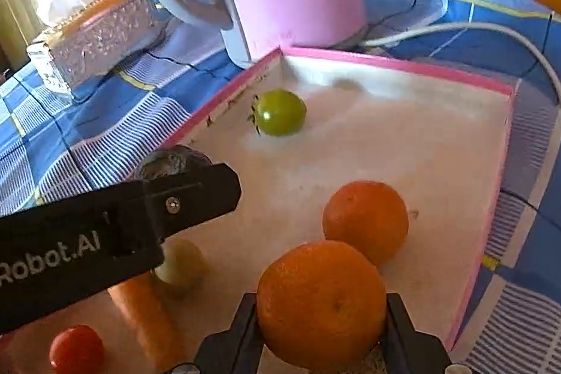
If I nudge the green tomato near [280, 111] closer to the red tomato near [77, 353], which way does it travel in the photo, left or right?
left
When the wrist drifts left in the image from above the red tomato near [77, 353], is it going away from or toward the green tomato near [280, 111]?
away from
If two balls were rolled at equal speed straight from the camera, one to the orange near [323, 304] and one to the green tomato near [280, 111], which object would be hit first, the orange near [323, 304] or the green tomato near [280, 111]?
the orange
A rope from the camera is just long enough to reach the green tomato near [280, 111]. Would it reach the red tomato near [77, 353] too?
yes
